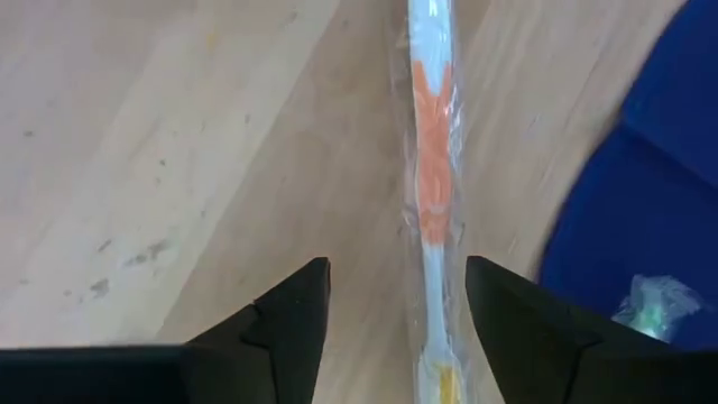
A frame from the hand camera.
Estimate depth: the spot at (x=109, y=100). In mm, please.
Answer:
117 mm
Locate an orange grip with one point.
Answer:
(x=430, y=191)
